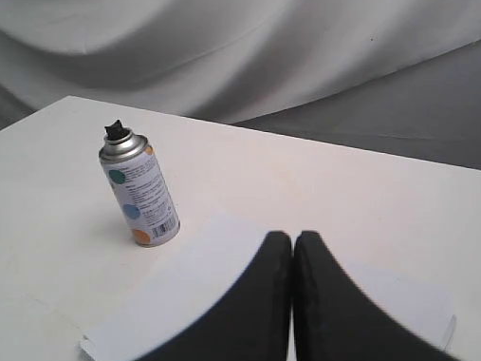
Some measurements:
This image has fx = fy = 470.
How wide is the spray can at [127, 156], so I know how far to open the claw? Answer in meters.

About 0.056m

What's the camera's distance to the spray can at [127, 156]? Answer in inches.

About 20.2in

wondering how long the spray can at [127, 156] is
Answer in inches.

About 6.2in

